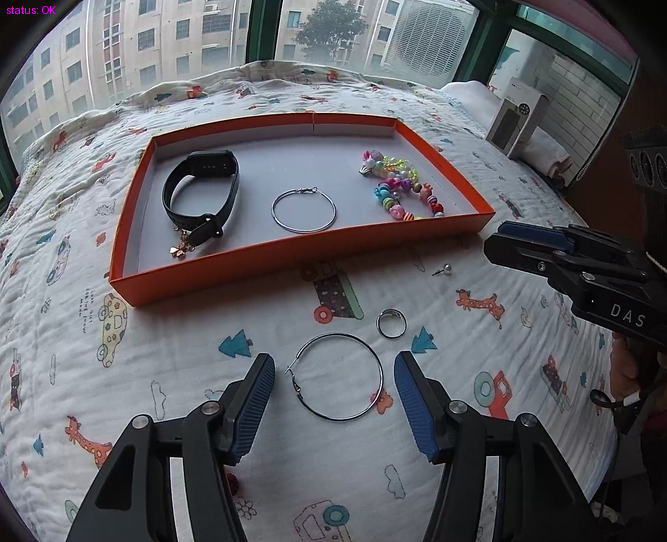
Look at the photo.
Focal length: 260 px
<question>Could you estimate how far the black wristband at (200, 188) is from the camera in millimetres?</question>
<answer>188 mm.</answer>
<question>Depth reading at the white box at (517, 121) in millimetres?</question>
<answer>326 mm.</answer>
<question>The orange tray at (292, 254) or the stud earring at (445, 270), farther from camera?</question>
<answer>The stud earring.</answer>
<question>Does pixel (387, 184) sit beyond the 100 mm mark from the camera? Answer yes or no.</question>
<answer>Yes.</answer>
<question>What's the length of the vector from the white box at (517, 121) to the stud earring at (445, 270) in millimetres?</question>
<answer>450 mm.</answer>
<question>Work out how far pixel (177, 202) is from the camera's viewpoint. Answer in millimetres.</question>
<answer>176 mm.</answer>
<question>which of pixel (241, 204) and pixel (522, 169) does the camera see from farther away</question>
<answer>Pixel (522, 169).</answer>
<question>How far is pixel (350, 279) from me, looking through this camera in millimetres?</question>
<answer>165 mm.</answer>
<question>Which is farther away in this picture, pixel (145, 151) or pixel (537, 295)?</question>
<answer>Pixel (537, 295).</answer>
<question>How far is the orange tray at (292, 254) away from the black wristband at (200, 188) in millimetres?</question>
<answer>121 mm.</answer>
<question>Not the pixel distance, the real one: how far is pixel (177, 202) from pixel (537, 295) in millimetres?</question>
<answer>340 mm.</answer>
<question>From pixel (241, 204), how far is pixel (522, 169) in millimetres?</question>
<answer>538 mm.</answer>
